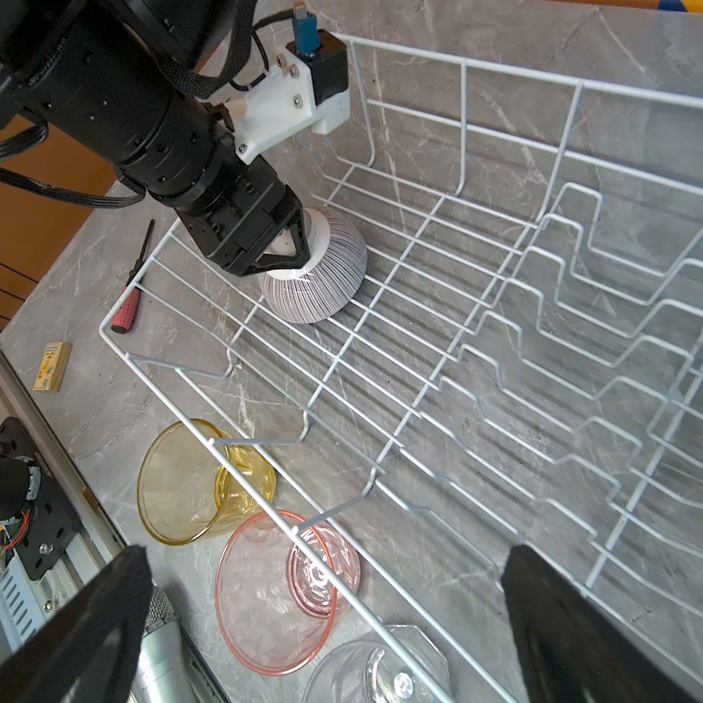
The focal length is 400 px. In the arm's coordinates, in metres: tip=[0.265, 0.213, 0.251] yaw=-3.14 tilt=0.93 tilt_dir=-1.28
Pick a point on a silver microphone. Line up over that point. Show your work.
Silver microphone: at (171, 682)
Going straight down, the gripper lands at: (439, 535)
Offset right in the picture ≈ -0.212 m
Offset up in the picture ≈ -0.099 m
Picture right, in the arm's axes = (cos(yaw), sin(yaw)) = (cos(-3.14), sin(-3.14)) = (-1.000, -0.002)
Picture up, in the arm's axes = (-sin(yaw), cos(yaw)) = (0.002, -1.000)
Move = offset right × picture right + offset up × picture up = -0.212 × (-1.000, -0.002) + (-0.099) × (0.002, -1.000) = (0.212, 0.099) m
Target = tip + move = (0.265, 0.213) + (0.212, 0.099) = (0.477, 0.312) m
Distance to move = √(0.212² + 0.099²) = 0.234 m
Lined up before the move (within 0.02 m)? 0.234 ≥ 0.02, so no
